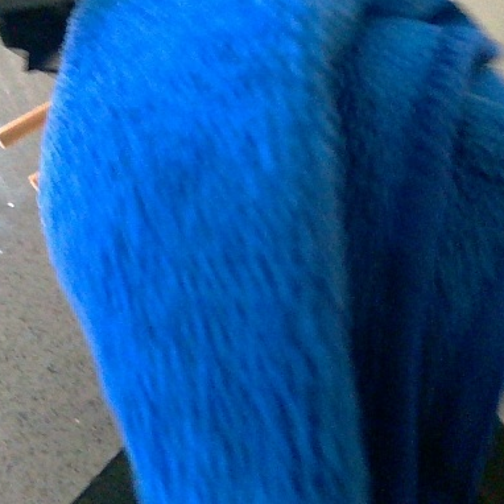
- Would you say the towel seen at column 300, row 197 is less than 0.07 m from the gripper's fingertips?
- yes
